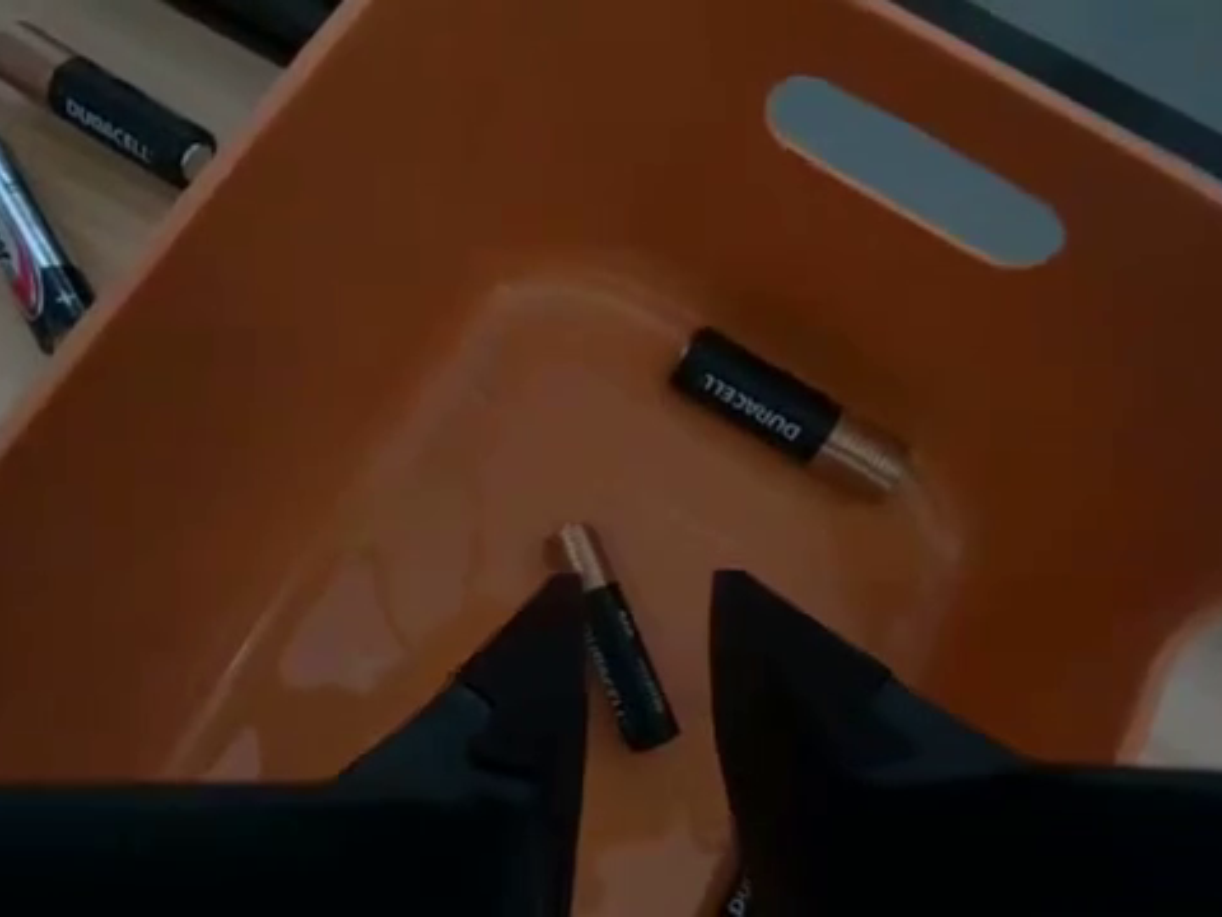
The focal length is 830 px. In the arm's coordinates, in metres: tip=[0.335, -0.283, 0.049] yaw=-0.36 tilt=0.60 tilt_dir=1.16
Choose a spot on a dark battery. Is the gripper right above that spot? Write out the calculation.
Dark battery: pixel (617, 640)
Spot straight below the gripper: (595, 620)
Error right in the image ≈ 0.004 m
Error up in the image ≈ -0.004 m
Image right, in the arm's axes = (cos(yaw), sin(yaw)) = (cos(-0.36), sin(-0.36)) = (0.936, -0.352)
Image up, in the arm's axes = (-sin(yaw), cos(yaw)) = (0.352, 0.936)
Move = error right * image right + error up * image up = 0.004 * (0.936, -0.352) + (-0.004) * (0.352, 0.936) = (0.002, -0.005) m
New position = tip + move = (0.335, -0.283) + (0.002, -0.005) = (0.337, -0.288) m
Distance to move = sqrt(0.002^2 + (-0.005)^2) = 0.005 m
Lined up (within 0.02 m)? 0.005 < 0.02, so yes
